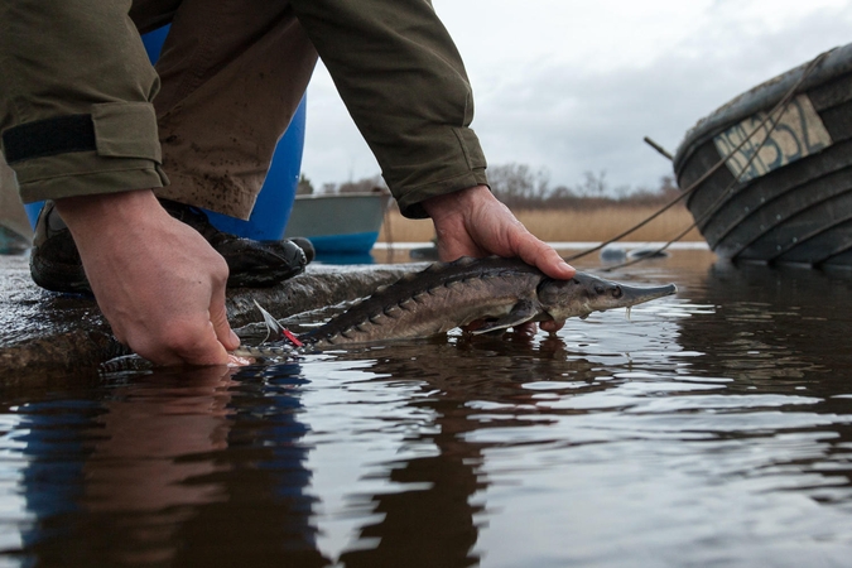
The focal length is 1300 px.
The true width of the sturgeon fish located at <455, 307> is 6 centimeters.
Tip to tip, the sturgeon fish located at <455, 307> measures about 54 centimeters.
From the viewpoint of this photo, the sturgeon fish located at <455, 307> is 122 centimeters away.
